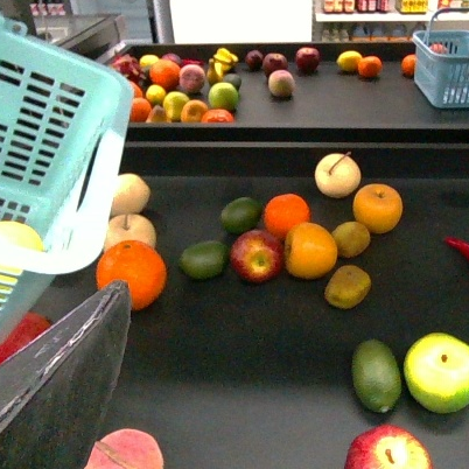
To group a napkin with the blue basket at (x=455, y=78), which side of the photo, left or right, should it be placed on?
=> Right
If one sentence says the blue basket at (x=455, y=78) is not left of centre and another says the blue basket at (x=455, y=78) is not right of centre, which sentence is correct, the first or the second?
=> The first
